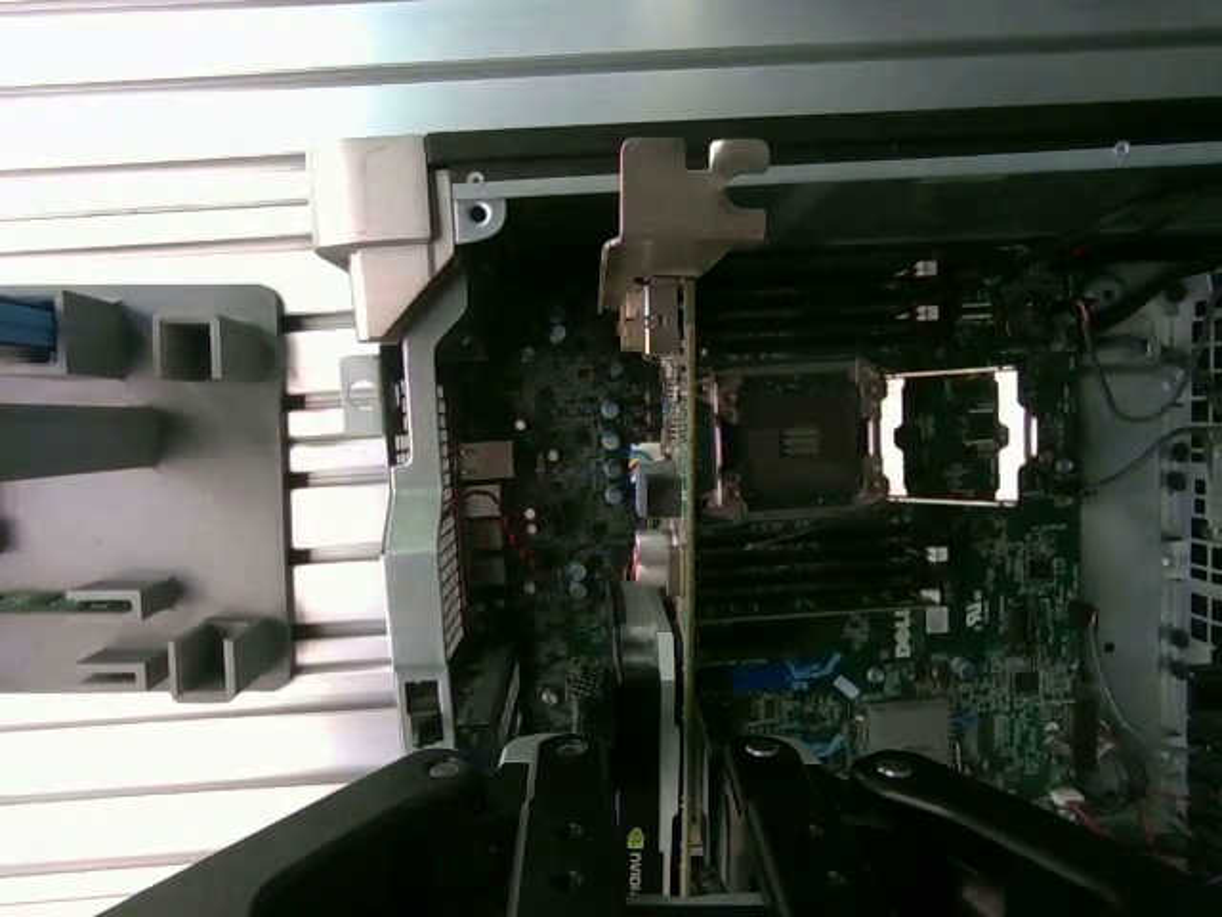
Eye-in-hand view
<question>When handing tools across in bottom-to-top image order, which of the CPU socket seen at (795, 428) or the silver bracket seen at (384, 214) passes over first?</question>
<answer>The CPU socket</answer>
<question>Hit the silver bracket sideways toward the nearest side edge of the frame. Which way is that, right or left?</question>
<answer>Left</answer>
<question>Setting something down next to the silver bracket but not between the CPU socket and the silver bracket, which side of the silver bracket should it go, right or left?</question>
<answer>Left</answer>
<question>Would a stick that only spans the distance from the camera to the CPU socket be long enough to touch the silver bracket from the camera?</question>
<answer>Yes</answer>
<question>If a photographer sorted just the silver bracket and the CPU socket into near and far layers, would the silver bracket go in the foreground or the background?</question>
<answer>The foreground</answer>
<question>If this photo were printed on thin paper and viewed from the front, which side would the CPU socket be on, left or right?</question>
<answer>Right</answer>
